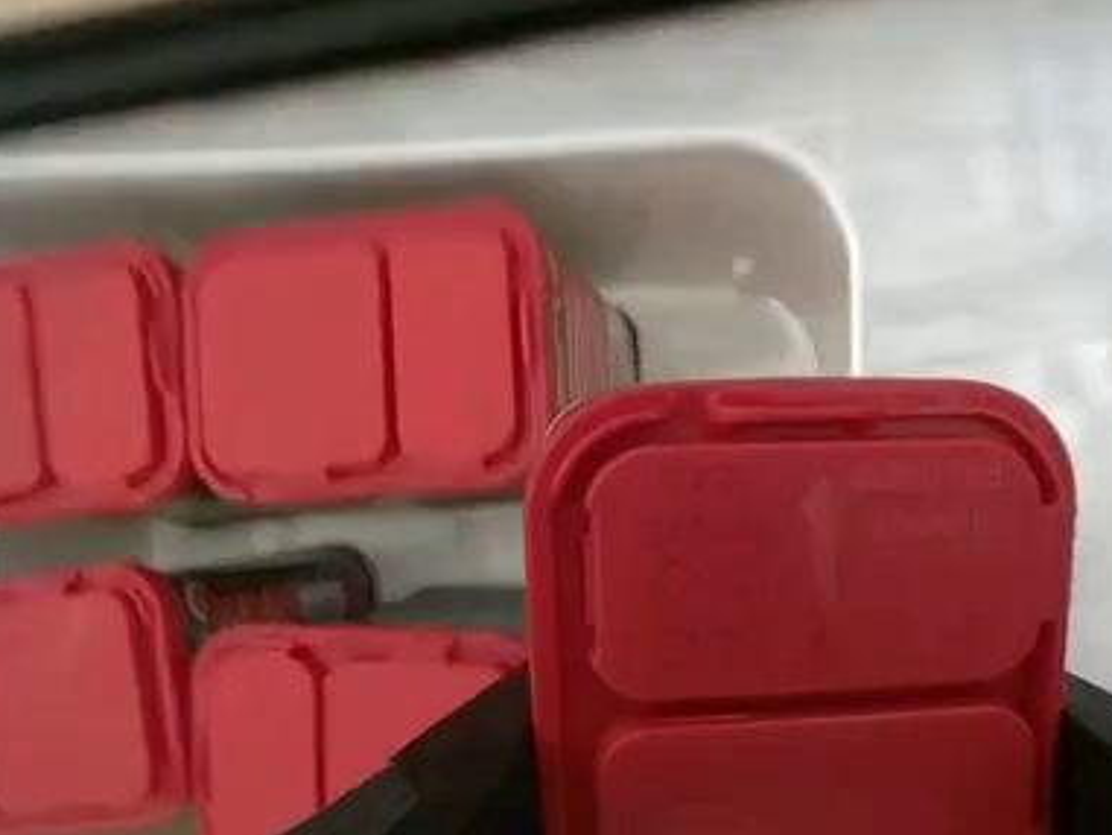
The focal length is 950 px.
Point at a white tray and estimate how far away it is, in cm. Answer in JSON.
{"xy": [716, 272], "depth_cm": 22.8}
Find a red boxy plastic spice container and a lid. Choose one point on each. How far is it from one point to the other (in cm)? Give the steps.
Red boxy plastic spice container: at (807, 532), depth ≈ 7.6 cm
Lid: at (21, 383), depth ≈ 16.6 cm
Difference in the image plane ≈ 13.2 cm
Depth difference = 16.6 - 7.6 = 9.0 cm
Straight-line distance = √(difference in the image plane² + depth difference²) = √(13.2² + 9.0²) = 16.0 cm
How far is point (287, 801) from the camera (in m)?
0.162
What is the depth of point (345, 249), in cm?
15.8
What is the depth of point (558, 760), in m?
0.078
